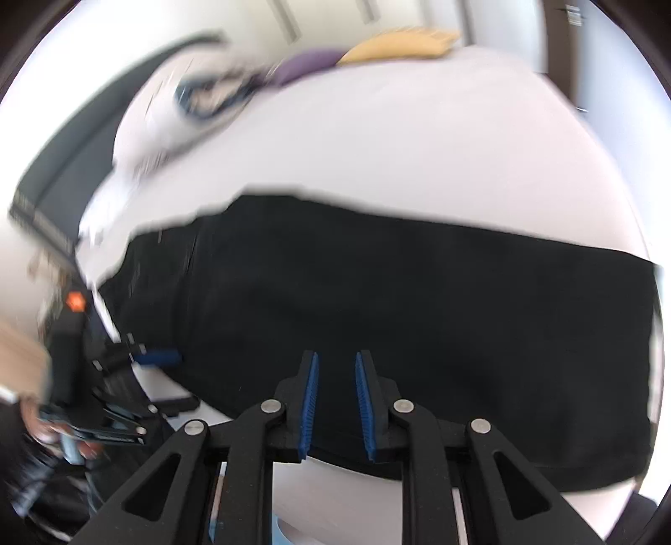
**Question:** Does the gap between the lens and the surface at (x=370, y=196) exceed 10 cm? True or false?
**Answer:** True.

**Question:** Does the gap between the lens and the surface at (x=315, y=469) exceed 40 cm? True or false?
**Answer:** False.

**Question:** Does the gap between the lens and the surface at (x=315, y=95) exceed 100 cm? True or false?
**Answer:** False.

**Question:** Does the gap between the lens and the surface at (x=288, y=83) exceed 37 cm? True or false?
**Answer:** True.

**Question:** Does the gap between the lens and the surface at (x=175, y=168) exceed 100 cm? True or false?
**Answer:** False.

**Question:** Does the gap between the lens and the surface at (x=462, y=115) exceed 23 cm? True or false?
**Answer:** True.

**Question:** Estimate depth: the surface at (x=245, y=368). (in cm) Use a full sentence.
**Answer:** The surface at (x=245, y=368) has a depth from the camera of 22.5 cm.

